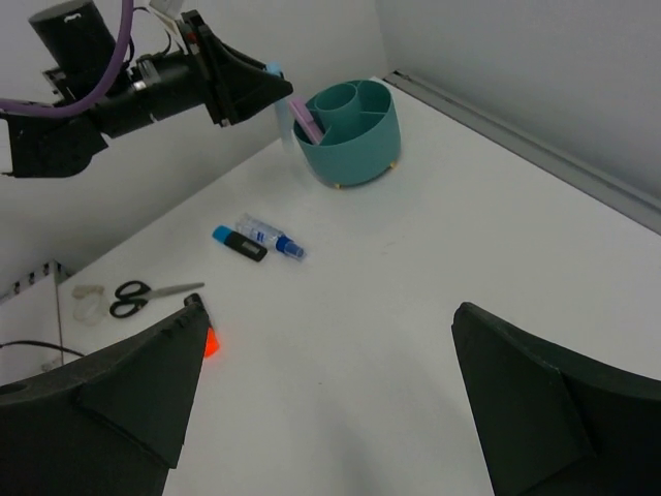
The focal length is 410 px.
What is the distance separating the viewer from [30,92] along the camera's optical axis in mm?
611

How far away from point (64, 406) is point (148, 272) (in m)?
0.63

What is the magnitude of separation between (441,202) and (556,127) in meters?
0.20

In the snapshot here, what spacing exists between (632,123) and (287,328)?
0.48 meters

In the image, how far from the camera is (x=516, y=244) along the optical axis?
1.560ft

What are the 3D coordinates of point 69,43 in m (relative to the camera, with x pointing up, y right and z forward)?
(0.180, -0.231, 0.349)

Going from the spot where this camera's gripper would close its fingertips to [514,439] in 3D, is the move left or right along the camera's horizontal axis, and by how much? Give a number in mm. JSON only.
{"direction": "right", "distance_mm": 47}

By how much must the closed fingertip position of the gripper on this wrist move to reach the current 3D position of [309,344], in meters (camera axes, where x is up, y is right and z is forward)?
(-0.087, -0.029, 0.333)

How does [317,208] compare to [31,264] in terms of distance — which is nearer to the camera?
[317,208]

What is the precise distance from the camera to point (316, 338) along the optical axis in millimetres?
484

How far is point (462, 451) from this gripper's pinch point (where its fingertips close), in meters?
0.30

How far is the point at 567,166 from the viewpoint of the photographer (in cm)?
54.1

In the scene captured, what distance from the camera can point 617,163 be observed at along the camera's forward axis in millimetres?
519

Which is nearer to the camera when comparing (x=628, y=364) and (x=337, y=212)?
(x=628, y=364)

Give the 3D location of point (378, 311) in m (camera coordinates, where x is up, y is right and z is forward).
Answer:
(-0.071, 0.051, 0.480)

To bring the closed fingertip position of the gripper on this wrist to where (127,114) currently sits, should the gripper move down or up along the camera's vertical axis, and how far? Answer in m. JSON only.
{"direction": "up", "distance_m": 0.160}

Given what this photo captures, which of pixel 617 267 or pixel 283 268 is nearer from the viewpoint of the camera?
pixel 617 267

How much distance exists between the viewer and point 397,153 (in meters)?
0.60

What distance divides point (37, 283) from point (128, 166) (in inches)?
10.30

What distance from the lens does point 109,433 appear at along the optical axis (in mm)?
84

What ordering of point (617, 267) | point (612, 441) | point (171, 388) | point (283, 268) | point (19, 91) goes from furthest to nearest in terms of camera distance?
point (19, 91) > point (283, 268) > point (617, 267) > point (171, 388) > point (612, 441)

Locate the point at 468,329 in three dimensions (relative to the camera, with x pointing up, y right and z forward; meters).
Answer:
(-0.026, 0.044, 0.134)

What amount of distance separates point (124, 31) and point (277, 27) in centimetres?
43.5

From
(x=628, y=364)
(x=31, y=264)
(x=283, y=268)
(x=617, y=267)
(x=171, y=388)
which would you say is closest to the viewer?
(x=171, y=388)

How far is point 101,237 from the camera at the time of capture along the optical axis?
784 mm

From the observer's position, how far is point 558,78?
0.52m

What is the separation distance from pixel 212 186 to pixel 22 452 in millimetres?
709
